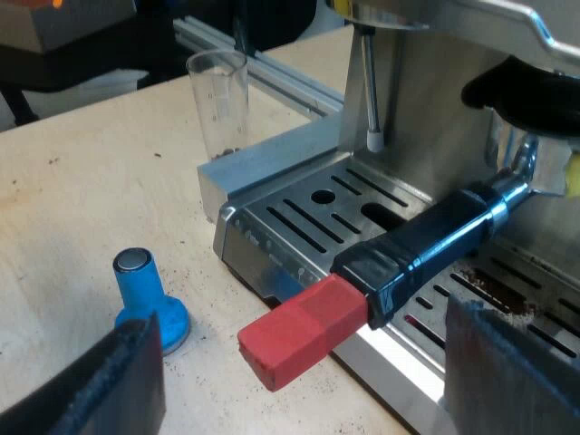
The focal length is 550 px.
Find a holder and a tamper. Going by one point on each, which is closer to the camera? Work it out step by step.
Holder: pixel (436, 240), depth ≈ 22.6 cm
Tamper: pixel (149, 303), depth ≈ 36.3 cm
Depths: 22.6 < 36.3
Closer: holder
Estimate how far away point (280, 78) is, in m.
0.658
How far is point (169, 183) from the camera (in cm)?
54.2
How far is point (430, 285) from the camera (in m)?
0.350
